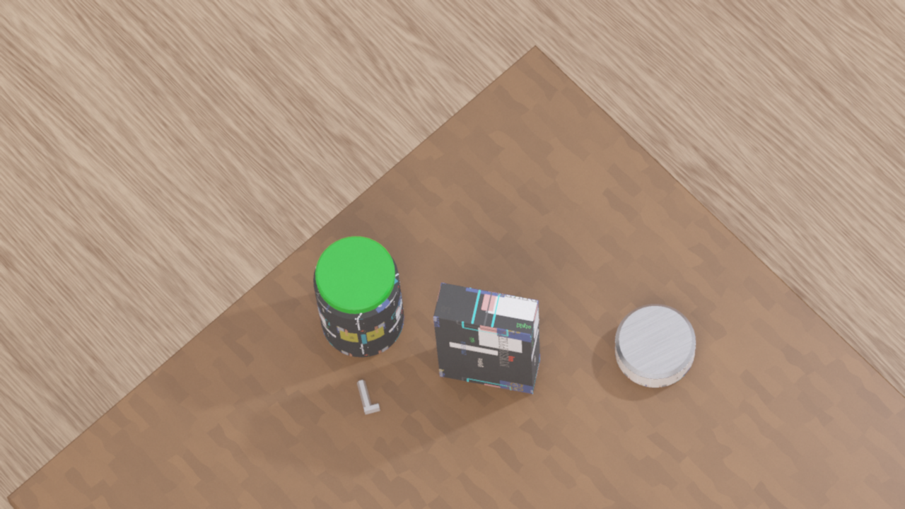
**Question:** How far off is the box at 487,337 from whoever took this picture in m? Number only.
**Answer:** 3.5

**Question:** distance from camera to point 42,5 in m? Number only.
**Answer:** 4.7

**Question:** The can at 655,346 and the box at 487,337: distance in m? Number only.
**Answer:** 0.2

